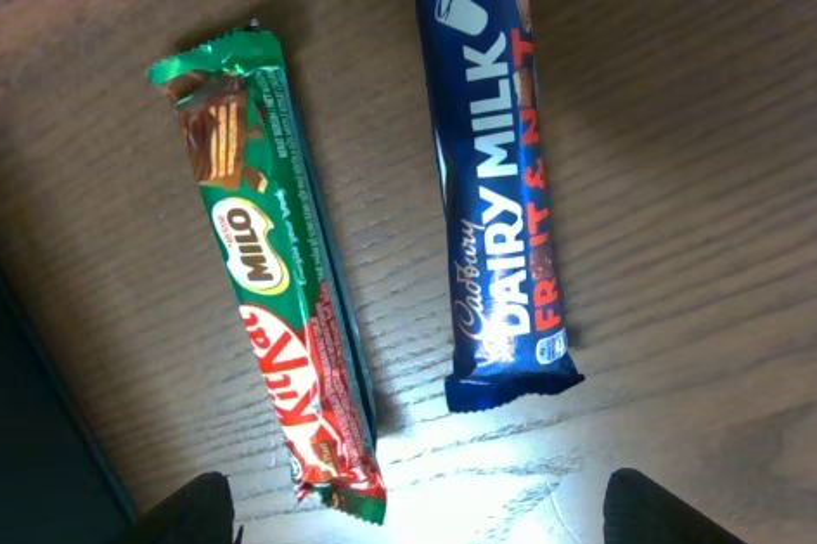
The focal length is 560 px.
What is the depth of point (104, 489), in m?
0.20
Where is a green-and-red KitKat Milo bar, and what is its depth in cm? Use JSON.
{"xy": [225, 84], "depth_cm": 14.2}
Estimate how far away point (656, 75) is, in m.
0.14
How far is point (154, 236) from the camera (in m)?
0.18
